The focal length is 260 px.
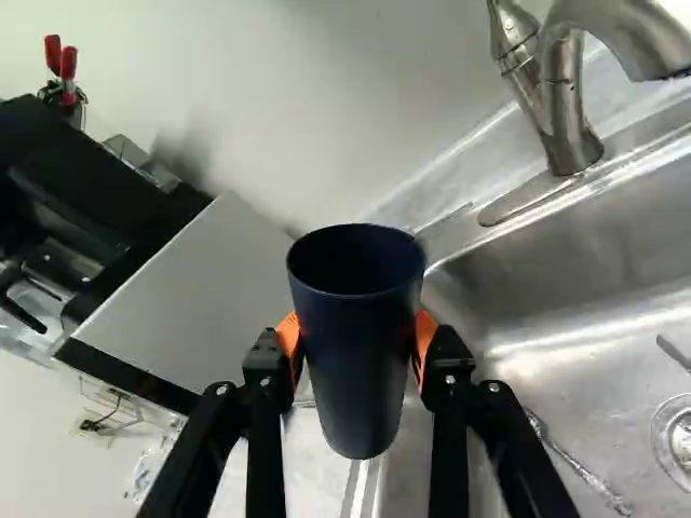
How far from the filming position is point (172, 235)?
1.441ft

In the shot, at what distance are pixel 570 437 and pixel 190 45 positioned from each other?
0.817 meters

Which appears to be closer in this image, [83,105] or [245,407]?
[245,407]

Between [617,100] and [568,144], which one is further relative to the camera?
[617,100]

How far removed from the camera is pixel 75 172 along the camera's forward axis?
0.379m

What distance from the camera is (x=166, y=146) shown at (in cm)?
56.7

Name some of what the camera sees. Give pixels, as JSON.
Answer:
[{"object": "dark blue cup", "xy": [362, 394]}]

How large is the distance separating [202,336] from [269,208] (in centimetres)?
34.3

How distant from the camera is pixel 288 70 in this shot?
41.3 cm

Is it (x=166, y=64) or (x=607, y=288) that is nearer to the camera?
(x=607, y=288)

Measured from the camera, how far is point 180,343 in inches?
14.47

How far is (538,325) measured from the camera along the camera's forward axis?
41.8cm

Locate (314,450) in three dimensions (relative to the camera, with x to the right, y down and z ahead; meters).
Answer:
(-0.056, 0.250, 0.355)

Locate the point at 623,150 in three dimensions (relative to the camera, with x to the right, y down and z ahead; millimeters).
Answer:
(301, -134, 280)

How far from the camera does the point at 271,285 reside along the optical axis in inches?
19.75

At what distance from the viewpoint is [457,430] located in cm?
10.1

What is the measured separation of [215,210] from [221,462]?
466 millimetres

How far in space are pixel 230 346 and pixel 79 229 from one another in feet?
0.927
